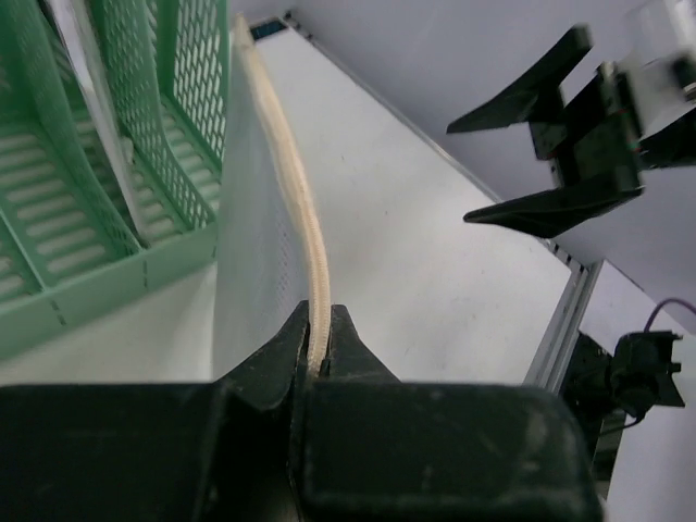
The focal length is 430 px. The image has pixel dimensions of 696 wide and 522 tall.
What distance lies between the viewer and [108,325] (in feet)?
1.40

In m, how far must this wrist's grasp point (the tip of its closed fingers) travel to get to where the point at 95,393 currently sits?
0.12

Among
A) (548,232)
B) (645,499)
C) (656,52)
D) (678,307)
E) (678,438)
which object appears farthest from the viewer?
(678,307)

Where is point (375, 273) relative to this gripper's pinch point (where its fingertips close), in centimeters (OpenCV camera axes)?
(5.4, -0.5, 42.7)

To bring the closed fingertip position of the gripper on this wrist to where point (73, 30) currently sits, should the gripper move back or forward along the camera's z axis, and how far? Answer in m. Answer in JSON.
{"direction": "forward", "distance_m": 0.104}

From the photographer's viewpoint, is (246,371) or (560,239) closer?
(246,371)

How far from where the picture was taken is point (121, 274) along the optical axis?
37.8 cm

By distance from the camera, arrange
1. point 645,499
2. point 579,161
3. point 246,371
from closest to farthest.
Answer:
1. point 246,371
2. point 579,161
3. point 645,499

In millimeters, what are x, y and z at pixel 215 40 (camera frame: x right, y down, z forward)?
(-128, -232, 437)

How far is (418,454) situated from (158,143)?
497 mm

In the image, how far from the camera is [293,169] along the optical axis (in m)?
0.15

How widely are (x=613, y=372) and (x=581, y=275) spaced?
0.28 metres

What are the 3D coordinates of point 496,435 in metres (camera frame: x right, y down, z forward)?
(0.012, 0.013, 0.032)

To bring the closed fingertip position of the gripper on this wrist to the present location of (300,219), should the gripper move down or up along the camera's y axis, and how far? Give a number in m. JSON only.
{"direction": "up", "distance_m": 0.032}

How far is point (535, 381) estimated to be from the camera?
59.3 cm

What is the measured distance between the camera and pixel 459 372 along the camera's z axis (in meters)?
0.55

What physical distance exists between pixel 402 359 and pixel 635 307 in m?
0.50

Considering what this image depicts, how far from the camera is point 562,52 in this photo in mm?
309

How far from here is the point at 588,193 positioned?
0.962 feet

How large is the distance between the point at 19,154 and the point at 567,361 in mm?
757

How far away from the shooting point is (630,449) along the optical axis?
23.63 inches

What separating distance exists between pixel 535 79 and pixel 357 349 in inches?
12.60

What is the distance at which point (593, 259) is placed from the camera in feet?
2.57

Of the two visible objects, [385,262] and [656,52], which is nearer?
[656,52]

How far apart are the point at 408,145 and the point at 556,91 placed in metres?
0.40

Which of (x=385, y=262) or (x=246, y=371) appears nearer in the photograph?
(x=246, y=371)

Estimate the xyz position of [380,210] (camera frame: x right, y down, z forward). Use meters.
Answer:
(0.060, -0.081, 0.634)
